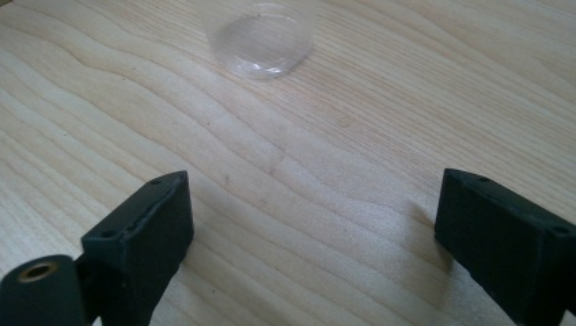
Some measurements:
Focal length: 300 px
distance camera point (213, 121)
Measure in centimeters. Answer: about 12.2 centimeters
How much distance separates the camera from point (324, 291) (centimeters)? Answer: about 9.1 centimeters
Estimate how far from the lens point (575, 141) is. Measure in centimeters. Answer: about 11.8 centimeters
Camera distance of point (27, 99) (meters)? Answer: about 0.128 meters
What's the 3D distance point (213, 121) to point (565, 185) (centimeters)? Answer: about 13.6 centimeters
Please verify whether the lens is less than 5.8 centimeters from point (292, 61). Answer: no
